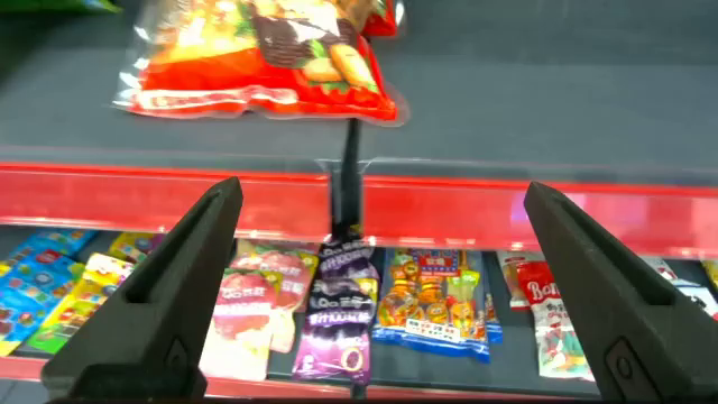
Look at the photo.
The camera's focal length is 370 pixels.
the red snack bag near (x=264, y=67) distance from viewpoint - 20.5 cm
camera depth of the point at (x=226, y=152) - 18.5 cm
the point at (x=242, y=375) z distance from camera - 43.1 cm
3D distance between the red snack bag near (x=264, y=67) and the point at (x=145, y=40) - 9.2 cm
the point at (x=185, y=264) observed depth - 8.7 cm
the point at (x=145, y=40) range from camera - 23.3 cm
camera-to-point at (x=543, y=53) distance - 25.4 cm
